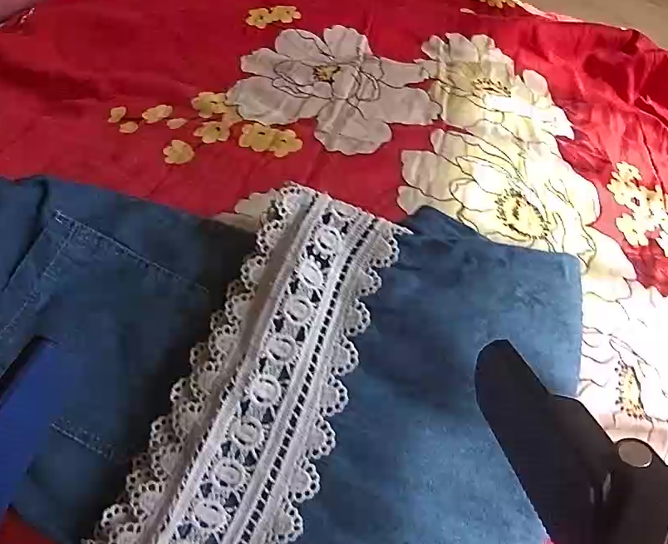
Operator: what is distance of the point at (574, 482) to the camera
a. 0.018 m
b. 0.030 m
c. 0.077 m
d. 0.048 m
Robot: c. 0.077 m
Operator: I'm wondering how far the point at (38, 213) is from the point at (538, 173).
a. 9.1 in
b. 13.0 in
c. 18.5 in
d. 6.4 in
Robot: b. 13.0 in
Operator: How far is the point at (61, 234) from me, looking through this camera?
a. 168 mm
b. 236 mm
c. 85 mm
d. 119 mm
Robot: b. 236 mm
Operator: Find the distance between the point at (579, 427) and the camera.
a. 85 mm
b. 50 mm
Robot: a. 85 mm
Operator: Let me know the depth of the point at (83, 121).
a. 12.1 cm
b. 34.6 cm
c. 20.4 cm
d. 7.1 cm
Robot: b. 34.6 cm
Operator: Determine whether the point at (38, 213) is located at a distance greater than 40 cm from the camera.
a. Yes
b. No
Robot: b. No
